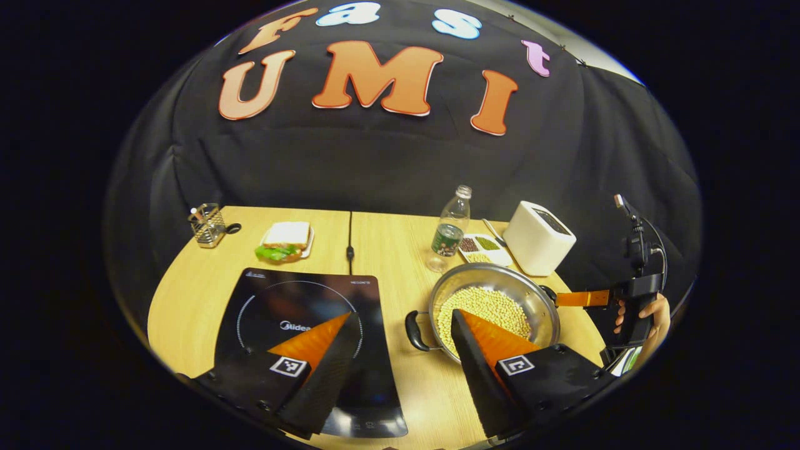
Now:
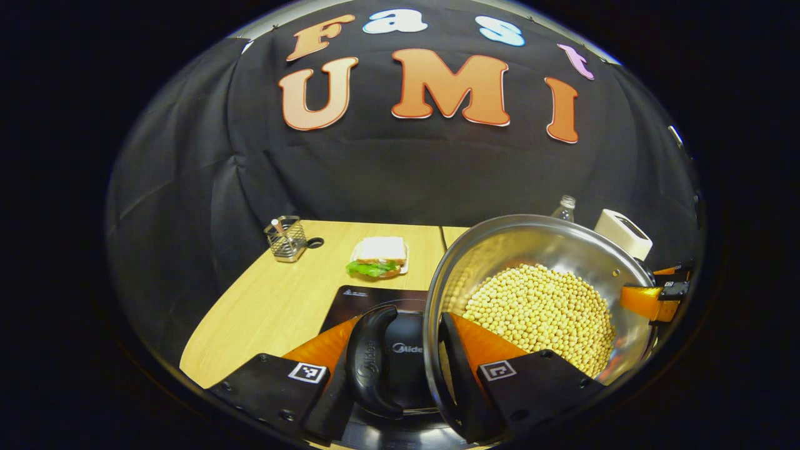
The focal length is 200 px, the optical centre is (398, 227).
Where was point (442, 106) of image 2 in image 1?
[362, 96]
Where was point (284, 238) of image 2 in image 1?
[206, 225]
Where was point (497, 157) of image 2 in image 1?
[411, 147]
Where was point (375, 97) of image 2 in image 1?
[302, 87]
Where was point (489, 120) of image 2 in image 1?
[408, 110]
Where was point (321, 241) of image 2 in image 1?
[239, 227]
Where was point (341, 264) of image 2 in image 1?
[251, 249]
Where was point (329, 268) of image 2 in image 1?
[241, 252]
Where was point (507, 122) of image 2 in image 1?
[427, 112]
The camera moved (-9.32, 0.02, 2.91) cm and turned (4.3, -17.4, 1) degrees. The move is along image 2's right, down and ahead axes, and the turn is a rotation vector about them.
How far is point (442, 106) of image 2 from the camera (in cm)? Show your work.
Match in image 1: (362, 96)
Lens distortion: too large to triangulate
Depth by eye ≈ 46.5 cm
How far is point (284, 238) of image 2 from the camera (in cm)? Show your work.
Match in image 1: (206, 225)
Lens distortion: too large to triangulate
Depth by eye ≈ 44.4 cm
